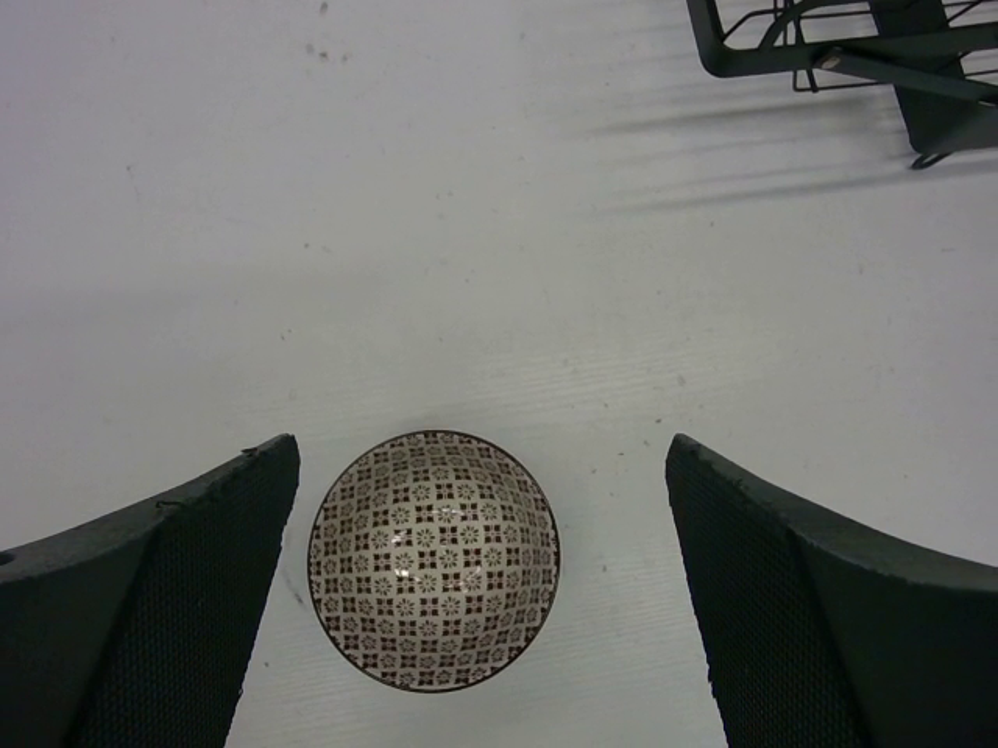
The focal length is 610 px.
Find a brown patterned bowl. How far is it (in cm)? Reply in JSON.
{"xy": [434, 557], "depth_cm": 32.7}
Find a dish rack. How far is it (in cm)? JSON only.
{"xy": [927, 47], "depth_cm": 28.6}
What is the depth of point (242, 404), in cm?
35.8
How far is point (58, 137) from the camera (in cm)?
38.1
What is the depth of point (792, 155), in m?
0.405
